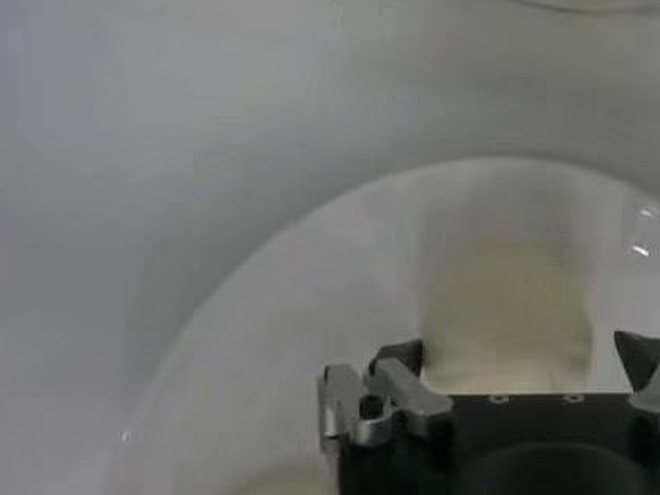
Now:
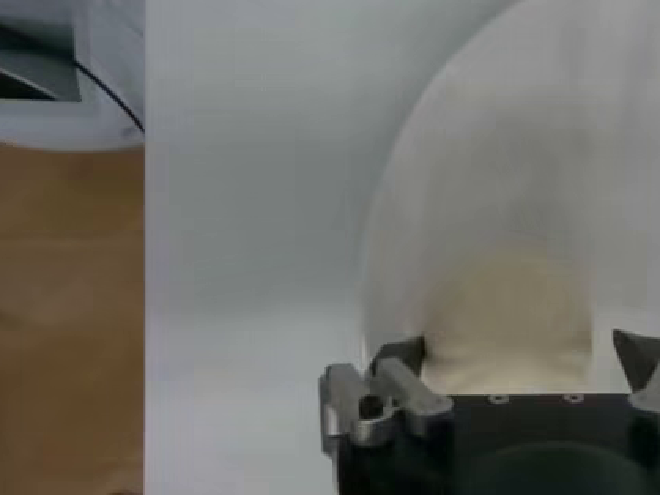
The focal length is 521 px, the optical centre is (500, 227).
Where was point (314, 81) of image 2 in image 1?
[83, 274]
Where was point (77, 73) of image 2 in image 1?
out of view
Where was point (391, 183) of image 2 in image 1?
[150, 413]
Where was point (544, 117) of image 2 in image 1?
[349, 323]
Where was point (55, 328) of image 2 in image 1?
out of view
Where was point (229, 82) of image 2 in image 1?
out of view
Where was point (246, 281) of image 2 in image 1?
out of view
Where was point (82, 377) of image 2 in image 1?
out of view
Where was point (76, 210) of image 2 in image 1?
out of view
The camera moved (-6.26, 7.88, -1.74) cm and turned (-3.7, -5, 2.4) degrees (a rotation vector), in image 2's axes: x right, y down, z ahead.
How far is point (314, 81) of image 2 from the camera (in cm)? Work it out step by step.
In image 1: (83, 274)
Lens distortion: small
Without the rotation = (83, 274) rotated by (3.7, 5, -2.4) degrees = (156, 254)
Shift in y = 254 − 81 = 173 px
Pixels from centre = 254 − 227 = 27 px
Depth = (focal length × move down − pixels from centre × move ahead) / shift = (521 × 7.88 − 27 × (-1.74)) / 173 = (4105.48 − (-46.98)) / 173 = 4152.46 / 173 = 24.0 cm
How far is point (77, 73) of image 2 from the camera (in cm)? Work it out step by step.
In image 1: out of view, so can't triangulate
Depth ≈ 66.3 cm
